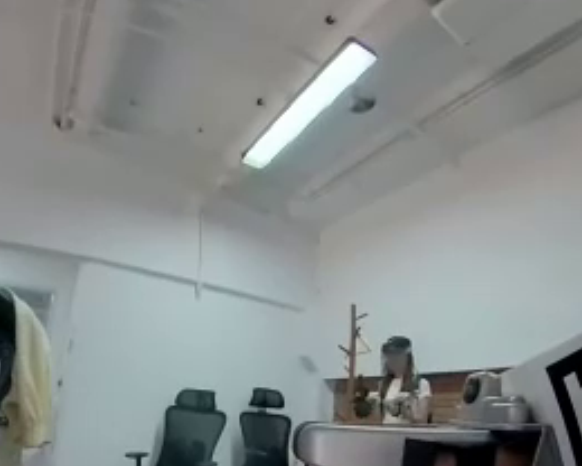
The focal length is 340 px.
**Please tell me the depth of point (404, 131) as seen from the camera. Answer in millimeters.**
3156 mm.

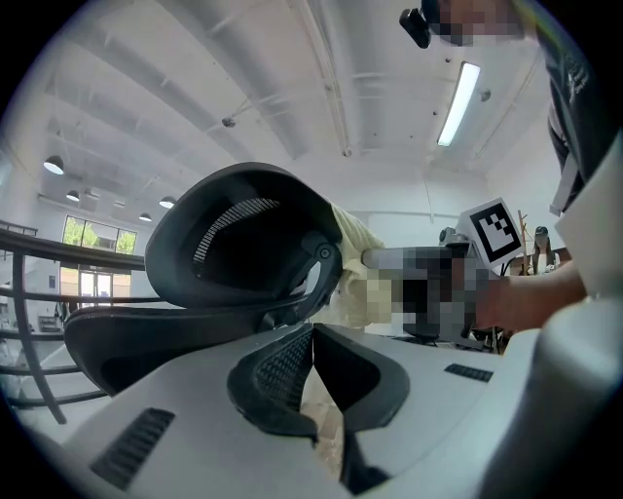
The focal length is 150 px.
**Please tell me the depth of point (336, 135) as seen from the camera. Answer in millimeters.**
2205 mm.

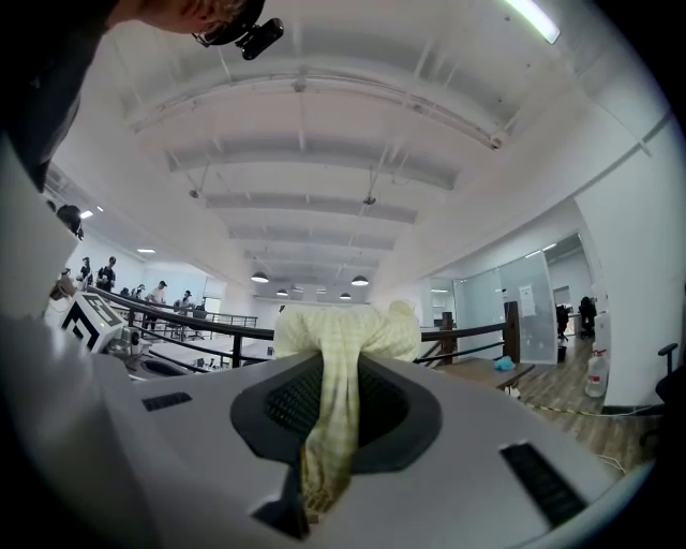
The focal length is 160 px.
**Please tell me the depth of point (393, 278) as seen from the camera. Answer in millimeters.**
5266 mm.

